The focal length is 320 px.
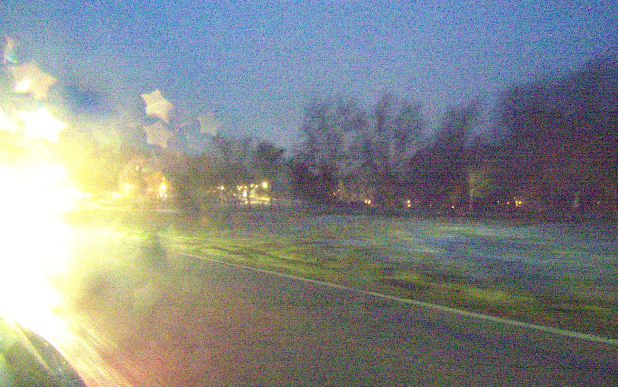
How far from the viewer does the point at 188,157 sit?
180ft

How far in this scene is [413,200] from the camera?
73.5 m

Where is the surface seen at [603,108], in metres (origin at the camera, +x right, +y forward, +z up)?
(16.12, 17.30, 4.40)

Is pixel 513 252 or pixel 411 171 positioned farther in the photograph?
pixel 411 171

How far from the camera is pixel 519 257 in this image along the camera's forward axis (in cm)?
659

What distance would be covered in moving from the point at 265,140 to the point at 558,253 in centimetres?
3086

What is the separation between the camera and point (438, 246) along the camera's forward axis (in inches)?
321

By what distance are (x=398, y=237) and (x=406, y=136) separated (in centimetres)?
1884

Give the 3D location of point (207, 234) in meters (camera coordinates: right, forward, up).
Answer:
(-3.58, 11.92, -1.53)

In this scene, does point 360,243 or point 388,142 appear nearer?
point 360,243

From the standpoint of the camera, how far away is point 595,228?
39.8 feet

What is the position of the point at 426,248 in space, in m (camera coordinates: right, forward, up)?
(2.95, 7.74, -1.30)

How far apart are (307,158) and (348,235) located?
18.6 metres

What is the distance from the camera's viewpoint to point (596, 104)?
14672 mm

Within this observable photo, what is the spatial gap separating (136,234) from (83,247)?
3643 mm

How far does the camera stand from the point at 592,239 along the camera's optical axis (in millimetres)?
9437

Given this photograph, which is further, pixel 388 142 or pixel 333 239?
pixel 388 142

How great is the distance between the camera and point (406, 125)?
86.3 feet

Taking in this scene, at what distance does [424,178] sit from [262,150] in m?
18.3

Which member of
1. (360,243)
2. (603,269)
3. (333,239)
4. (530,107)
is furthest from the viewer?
(530,107)

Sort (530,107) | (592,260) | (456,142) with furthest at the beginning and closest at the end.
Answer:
(456,142)
(530,107)
(592,260)

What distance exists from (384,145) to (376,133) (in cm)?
272

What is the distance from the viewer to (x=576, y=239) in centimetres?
911
